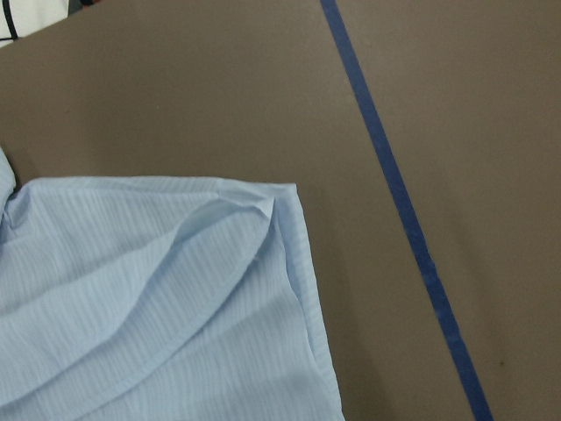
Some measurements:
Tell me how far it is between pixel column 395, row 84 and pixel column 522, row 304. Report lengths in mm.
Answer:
My estimate is 161 millimeters.
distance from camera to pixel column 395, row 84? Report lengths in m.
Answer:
0.277 meters from the camera.
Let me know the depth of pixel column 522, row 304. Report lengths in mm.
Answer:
That's 243 millimeters.
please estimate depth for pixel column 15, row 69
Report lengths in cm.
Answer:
It's 33.1 centimeters away.
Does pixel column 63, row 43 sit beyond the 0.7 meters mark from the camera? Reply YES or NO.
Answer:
NO
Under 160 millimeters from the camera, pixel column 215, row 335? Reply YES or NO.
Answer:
NO
